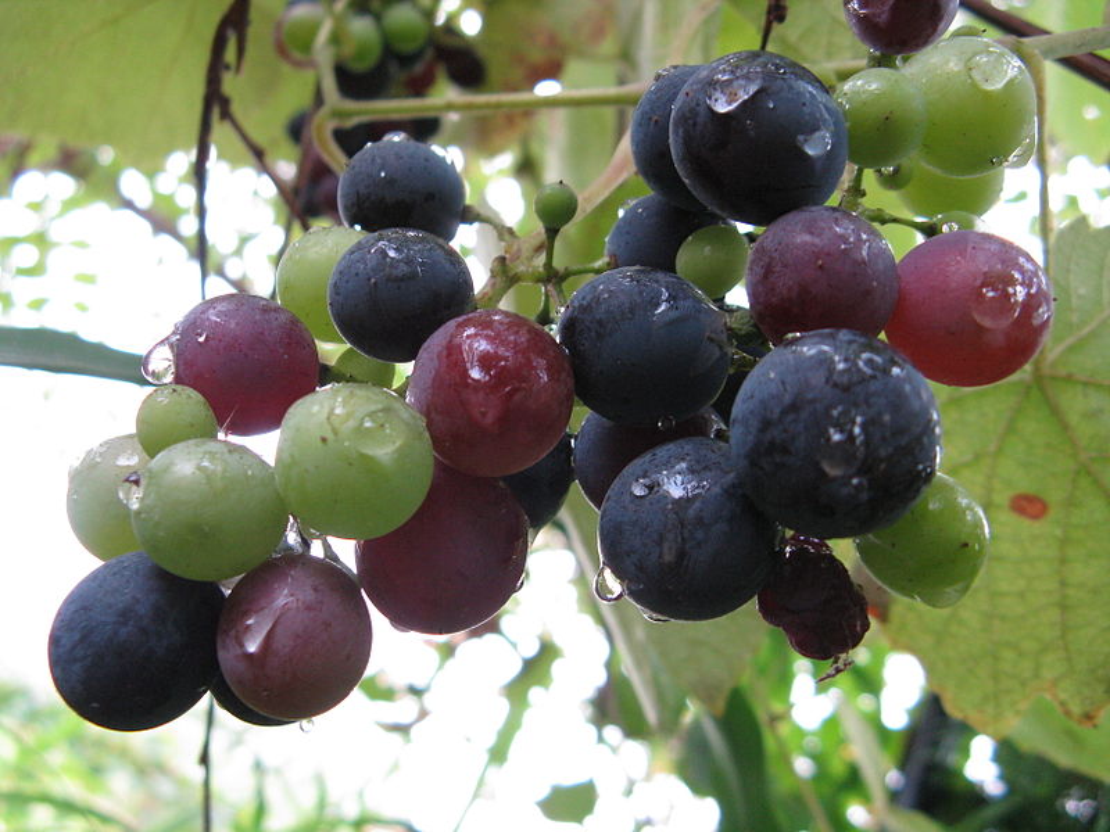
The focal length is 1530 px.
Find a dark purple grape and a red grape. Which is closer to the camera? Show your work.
Dark purple grape: pixel (834, 433), depth: about 12.3 cm
Red grape: pixel (448, 556), depth: about 14.3 cm
Comparison: 12.3 < 14.3
Closer to the camera: dark purple grape
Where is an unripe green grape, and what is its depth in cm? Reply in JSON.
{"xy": [208, 509], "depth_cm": 13.4}
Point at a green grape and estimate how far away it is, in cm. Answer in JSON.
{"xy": [353, 461], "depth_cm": 13.3}
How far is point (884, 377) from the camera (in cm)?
12.3
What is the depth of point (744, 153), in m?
0.137
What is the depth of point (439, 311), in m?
0.146
